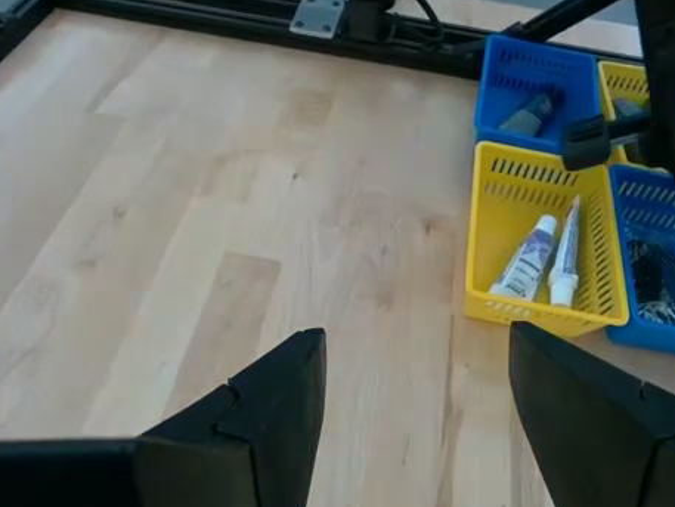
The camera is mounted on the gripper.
If the camera were rotated 180 degrees about its viewing axis, would the small white tube at x=564, y=278 appear to the right of the gripper?
no
On which side should I place a label so it stays clear of the yellow bin at x=525, y=188, right or left?
left
Would pushing the small white tube at x=564, y=278 toward the gripper mean moving it rightward in the camera's view?
no
